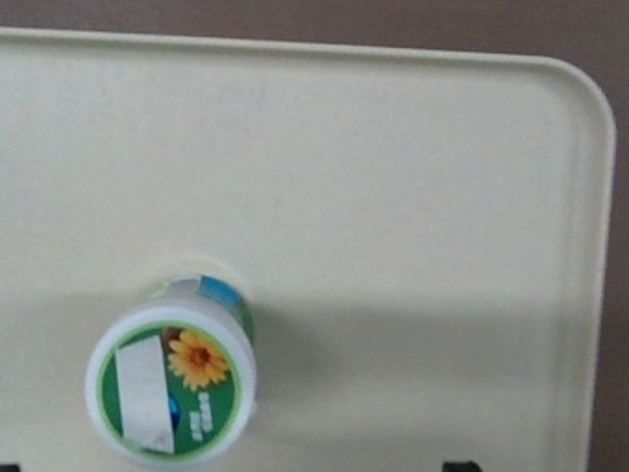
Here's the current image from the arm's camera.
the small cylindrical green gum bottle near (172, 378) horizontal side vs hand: left
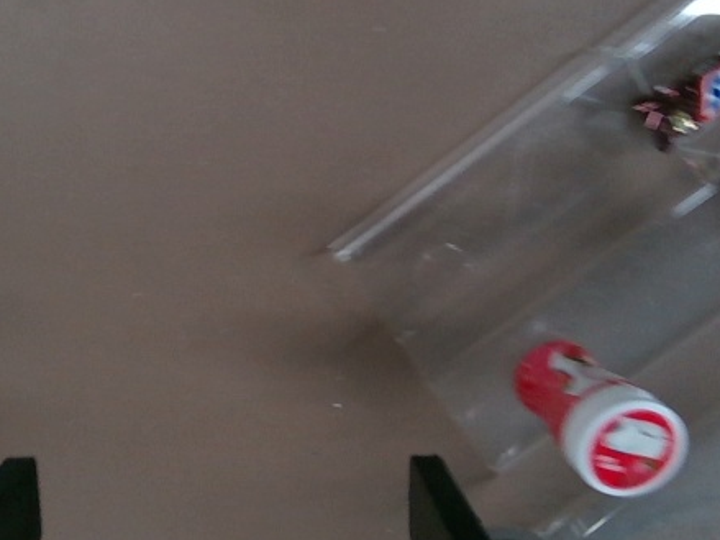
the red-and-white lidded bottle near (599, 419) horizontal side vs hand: right
